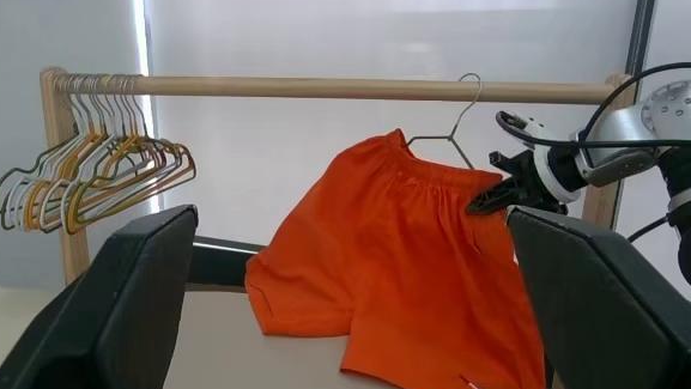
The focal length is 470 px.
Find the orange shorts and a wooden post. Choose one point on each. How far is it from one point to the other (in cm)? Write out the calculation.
Orange shorts: at (381, 261), depth ≈ 64.5 cm
Wooden post: at (59, 119), depth ≈ 69.0 cm
Gap across the image ≈ 50.9 cm
Depth gap = 69.0 - 64.5 = 4.5 cm
Total distance = √(gap across the image² + depth gap²) = √(50.9² + 4.5²) = 51.1 cm
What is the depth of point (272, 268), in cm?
70.8
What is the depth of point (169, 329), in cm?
8.8
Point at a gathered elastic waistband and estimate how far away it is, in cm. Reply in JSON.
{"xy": [442, 175], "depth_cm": 62.4}
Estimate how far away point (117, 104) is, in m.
0.711
